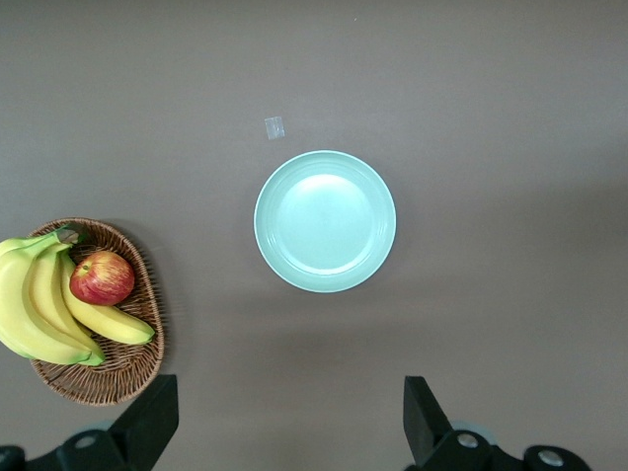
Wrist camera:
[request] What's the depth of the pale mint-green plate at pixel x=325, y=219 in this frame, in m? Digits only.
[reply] 0.553
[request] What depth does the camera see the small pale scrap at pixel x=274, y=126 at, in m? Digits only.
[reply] 0.548
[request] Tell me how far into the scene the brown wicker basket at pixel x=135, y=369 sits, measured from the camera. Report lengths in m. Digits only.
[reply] 0.572
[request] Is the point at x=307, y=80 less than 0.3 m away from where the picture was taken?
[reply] no
